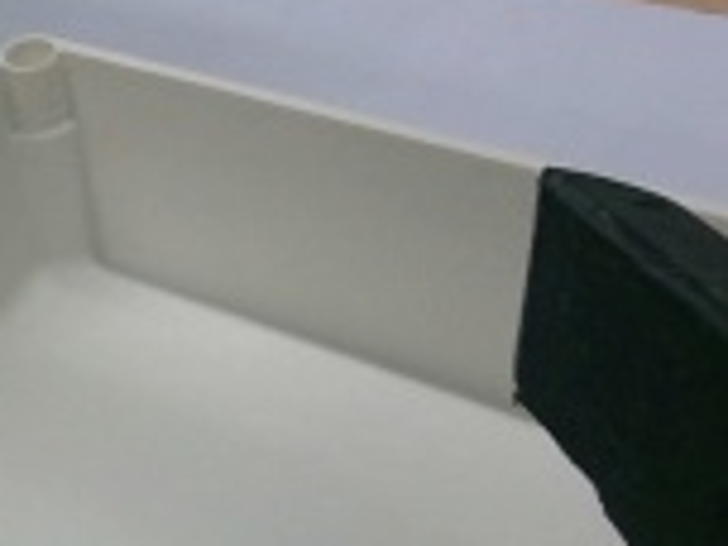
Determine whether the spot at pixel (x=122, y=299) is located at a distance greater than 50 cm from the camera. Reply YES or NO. NO
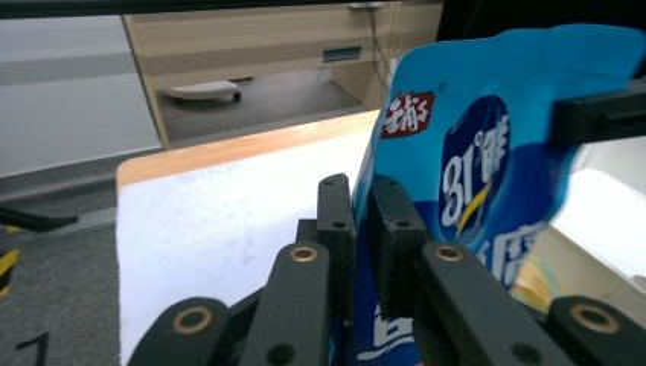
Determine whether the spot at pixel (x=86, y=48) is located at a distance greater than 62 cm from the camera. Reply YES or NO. YES
